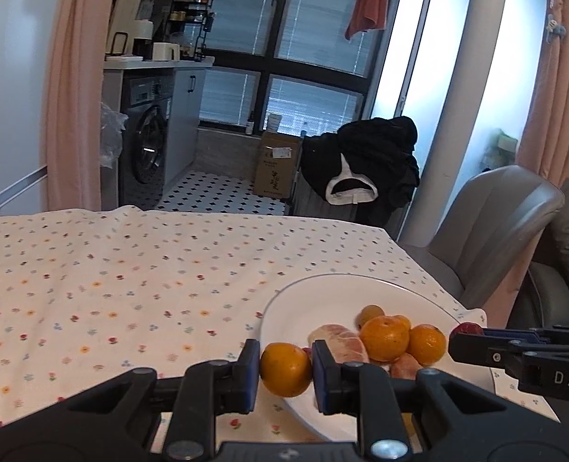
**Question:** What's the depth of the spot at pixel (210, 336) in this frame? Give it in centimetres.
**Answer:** Roughly 28.1 cm

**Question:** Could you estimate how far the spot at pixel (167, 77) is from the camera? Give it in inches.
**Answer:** Roughly 69.2 in

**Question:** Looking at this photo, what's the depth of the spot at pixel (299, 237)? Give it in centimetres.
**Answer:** Roughly 48.3 cm

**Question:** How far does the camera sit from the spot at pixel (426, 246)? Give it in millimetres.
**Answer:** Roughly 1269 mm

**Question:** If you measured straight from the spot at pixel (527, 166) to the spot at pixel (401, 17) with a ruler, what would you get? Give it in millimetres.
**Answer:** Roughly 1574 mm

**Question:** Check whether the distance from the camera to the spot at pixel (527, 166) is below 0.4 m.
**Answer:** No

